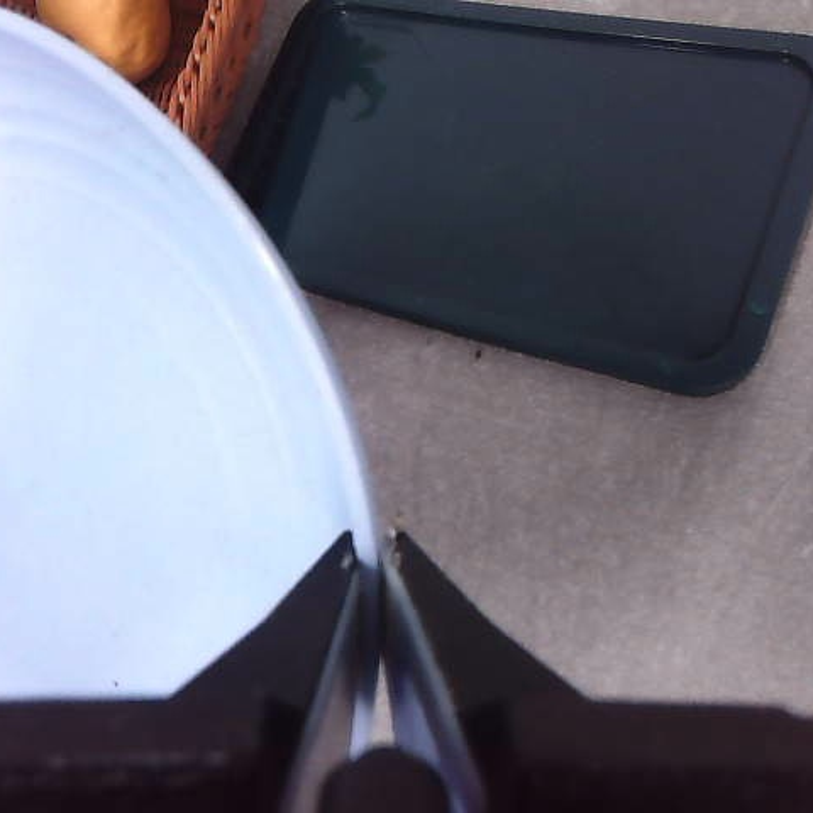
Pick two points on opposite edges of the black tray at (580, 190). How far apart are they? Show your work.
Actual size ≈ 26.6 cm
Edges: (266, 87), (801, 230)
Size in pixels = sqrt((801 - 266)^2 + (230 - 87)^2) = 554 px
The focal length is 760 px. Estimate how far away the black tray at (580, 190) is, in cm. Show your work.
Distance from the camera = focal length * actual size / size in pixels = 760 * 26.6 / 554 = 36.5 cm
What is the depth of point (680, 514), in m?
0.296
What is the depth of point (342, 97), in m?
0.390
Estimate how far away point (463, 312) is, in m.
0.338
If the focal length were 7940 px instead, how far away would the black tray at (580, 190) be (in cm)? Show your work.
Distance from the camera = focal length * actual size / size in pixels = 7940 * 26.6 / 554 = 381.2 cm
